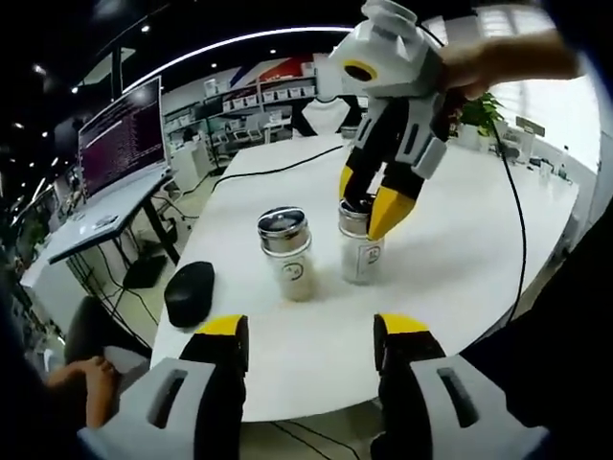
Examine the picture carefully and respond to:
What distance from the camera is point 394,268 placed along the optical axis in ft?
0.740

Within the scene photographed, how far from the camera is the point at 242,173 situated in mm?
572

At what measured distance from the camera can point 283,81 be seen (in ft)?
13.017

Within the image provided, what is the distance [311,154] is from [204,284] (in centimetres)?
62.0

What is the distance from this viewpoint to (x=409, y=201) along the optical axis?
0.140 metres

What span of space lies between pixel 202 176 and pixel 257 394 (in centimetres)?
402.5

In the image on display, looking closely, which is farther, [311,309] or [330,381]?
[311,309]

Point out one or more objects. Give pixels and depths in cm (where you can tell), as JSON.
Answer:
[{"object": "white table", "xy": [450, 259], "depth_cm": 22.0}, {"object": "black mouse", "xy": [190, 292], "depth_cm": 19.1}, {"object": "black cable", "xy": [518, 211]}]

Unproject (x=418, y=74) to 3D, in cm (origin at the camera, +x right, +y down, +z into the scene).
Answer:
(7.3, -10.7, 9.5)

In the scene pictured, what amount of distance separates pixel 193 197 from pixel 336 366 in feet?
10.487

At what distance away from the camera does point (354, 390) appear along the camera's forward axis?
0.395 feet

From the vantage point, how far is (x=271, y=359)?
5.94 inches

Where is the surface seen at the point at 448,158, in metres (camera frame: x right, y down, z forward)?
(0.507, -0.261, 0.599)

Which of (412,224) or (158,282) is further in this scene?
(158,282)

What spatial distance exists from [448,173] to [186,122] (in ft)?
18.407

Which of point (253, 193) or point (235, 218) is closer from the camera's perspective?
point (235, 218)

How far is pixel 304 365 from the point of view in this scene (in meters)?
0.145

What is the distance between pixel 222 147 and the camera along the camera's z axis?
13.616ft
